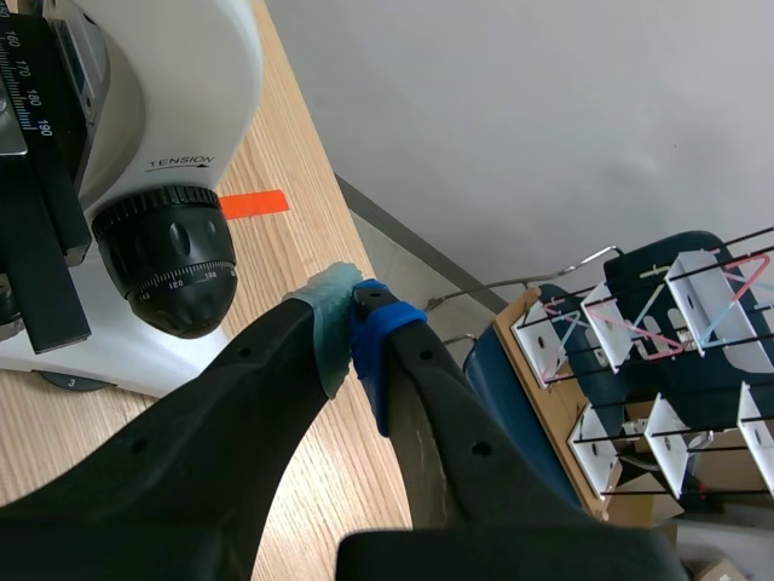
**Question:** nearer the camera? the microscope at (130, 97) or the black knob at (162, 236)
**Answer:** the microscope

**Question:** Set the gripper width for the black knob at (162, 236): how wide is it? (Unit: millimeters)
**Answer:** about 51 millimetres

